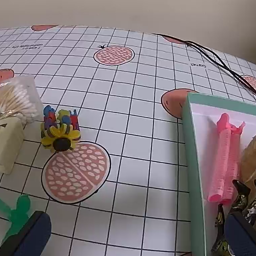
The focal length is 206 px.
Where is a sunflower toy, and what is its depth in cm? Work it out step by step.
Pixel: (60, 130)
Opposite edges: (56, 152), (64, 109)
Span in the image = √((64 - 56)² + (152 - 109)²) = 44 px
Physical span ≈ 4.1 cm
Depth = focal length × physical span / span in the image = 206 × 4.1 / 44 = 19.2 cm
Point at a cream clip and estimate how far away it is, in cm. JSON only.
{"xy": [0, 142], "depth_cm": 16.3}
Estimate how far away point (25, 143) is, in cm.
20.0
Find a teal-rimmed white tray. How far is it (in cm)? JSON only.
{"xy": [193, 192], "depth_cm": 17.9}
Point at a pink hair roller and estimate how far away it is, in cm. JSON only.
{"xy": [223, 166], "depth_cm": 18.4}
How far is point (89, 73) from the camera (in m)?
0.274
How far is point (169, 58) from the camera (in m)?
0.325
